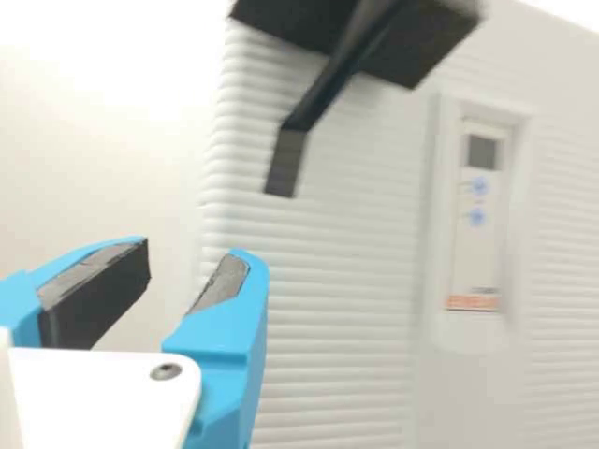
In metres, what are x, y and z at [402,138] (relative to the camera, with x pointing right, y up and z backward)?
(0.061, 0.050, -0.250)

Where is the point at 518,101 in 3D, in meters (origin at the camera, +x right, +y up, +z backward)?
(0.141, 0.079, -0.273)

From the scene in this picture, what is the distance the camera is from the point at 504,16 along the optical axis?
0.272 meters

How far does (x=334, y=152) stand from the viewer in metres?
0.235

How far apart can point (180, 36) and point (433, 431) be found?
27.6cm

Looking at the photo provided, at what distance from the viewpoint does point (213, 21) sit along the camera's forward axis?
0.245 meters

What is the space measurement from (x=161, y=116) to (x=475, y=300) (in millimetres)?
220

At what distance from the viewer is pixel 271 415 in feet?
0.731

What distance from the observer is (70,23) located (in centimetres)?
23.5

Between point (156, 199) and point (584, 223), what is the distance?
0.280 metres

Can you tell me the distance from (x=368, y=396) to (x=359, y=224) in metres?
0.097

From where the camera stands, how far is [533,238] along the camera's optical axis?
0.906 ft

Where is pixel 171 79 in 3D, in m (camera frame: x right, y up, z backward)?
(-0.073, 0.083, -0.243)

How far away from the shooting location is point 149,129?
9.50 inches

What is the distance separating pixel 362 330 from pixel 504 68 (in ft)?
0.618

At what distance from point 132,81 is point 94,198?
69mm

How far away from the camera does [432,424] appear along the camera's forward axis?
0.253 metres

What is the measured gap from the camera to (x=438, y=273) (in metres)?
0.257
